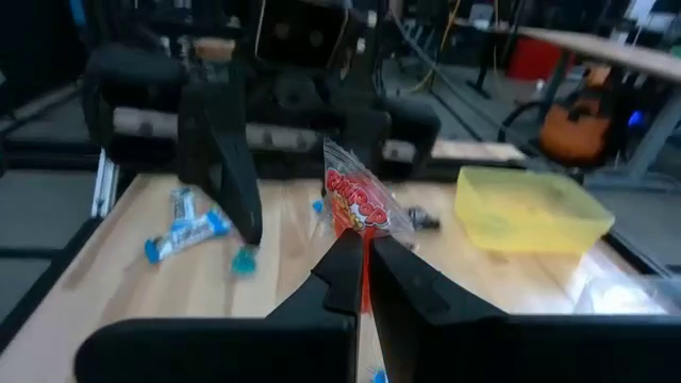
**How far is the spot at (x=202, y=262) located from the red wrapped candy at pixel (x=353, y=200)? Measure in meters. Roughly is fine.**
0.3 m

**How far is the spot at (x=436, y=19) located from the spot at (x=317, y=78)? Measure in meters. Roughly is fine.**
3.8 m

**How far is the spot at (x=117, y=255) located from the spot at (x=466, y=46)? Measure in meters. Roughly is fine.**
4.5 m

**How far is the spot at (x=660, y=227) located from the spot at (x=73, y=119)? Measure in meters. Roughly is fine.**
4.0 m

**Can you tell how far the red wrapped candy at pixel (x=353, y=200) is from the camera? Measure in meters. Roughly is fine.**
0.1 m

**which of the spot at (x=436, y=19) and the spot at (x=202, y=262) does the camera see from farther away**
The spot at (x=436, y=19)

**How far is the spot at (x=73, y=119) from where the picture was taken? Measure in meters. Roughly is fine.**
2.6 m

